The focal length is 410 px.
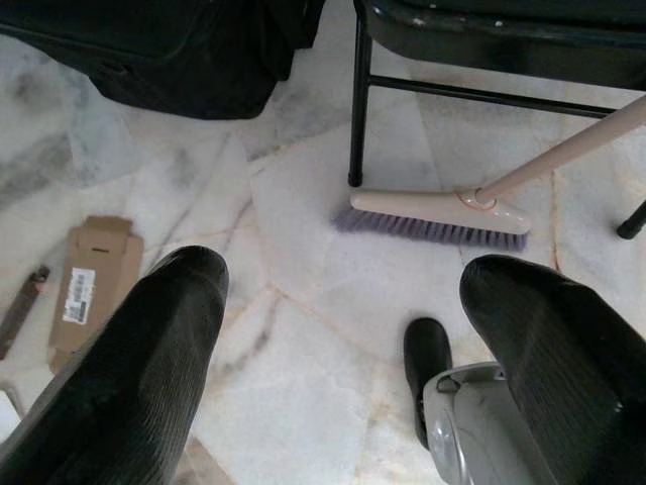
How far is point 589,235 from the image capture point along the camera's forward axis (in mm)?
629

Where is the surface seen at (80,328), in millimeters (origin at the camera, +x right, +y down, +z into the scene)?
(-451, 154, 735)

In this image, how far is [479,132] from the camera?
0.674 metres

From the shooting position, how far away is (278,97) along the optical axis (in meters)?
0.737

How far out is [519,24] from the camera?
0.788 feet

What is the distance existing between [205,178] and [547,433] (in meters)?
0.739

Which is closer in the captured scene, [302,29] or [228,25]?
[228,25]

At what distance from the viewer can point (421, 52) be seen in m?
0.279

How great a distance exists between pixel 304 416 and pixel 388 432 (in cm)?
13.6

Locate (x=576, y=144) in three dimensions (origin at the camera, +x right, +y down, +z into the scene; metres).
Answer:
(0.204, -0.081, 0.327)

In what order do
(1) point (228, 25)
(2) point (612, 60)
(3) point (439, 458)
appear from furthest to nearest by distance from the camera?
(1) point (228, 25)
(3) point (439, 458)
(2) point (612, 60)

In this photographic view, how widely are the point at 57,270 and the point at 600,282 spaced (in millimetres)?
955

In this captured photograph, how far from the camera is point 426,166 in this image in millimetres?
678

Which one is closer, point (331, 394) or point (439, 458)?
point (439, 458)

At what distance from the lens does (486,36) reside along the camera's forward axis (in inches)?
9.87

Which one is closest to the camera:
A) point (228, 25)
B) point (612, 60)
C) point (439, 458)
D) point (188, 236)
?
point (612, 60)

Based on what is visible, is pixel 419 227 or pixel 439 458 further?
pixel 419 227

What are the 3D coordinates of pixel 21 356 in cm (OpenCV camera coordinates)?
(-57.9, 21.1, 76.2)

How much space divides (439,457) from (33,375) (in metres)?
0.772

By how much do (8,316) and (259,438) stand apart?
0.539 meters

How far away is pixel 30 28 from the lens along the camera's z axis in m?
0.514

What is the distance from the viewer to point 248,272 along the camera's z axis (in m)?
0.704

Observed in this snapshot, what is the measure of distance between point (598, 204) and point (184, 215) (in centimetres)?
69.7
